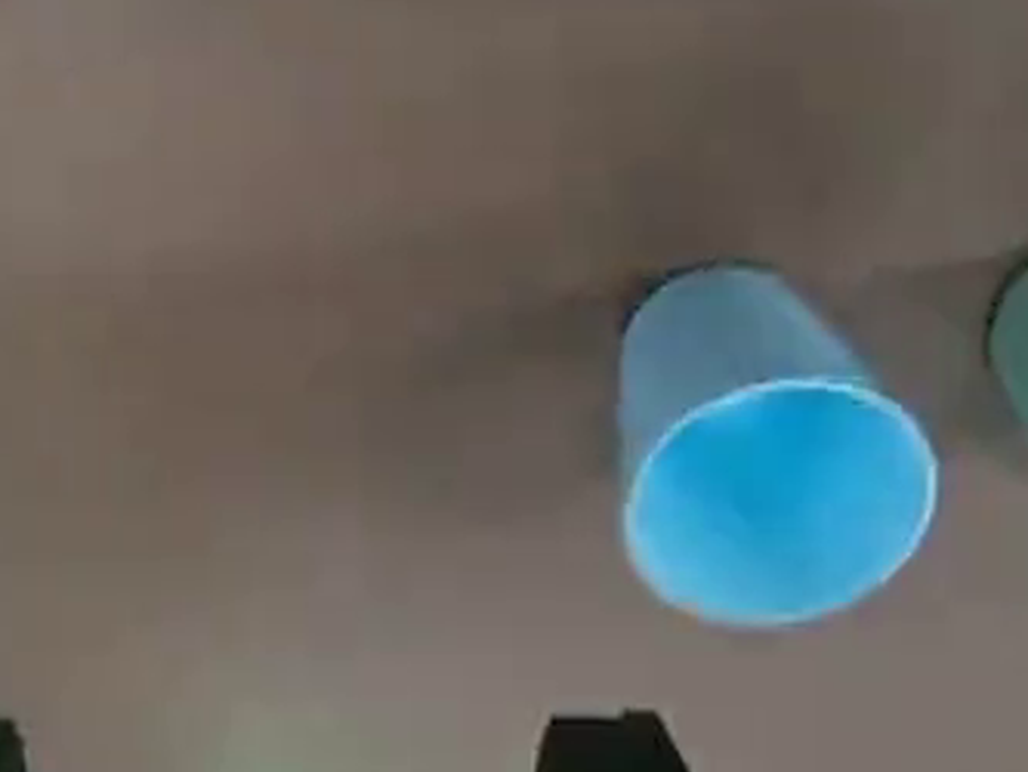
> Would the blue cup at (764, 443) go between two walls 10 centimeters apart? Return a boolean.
True
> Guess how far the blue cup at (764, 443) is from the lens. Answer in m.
0.365
